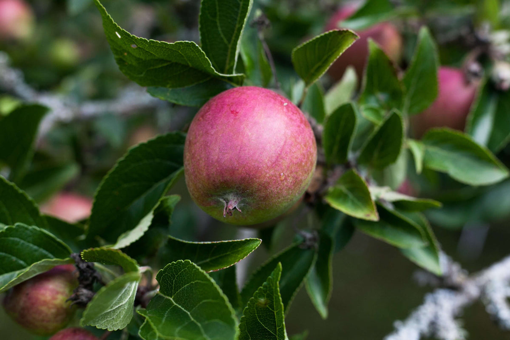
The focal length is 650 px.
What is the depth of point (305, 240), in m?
0.350
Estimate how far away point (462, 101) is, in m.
0.431
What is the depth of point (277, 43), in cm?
51.9
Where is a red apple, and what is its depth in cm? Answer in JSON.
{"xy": [248, 155], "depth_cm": 28.1}
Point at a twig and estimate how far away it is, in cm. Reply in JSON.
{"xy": [260, 28], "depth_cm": 35.8}
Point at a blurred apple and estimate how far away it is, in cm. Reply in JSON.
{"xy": [361, 45], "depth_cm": 47.0}
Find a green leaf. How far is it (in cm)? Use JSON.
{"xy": [136, 185], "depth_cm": 33.7}
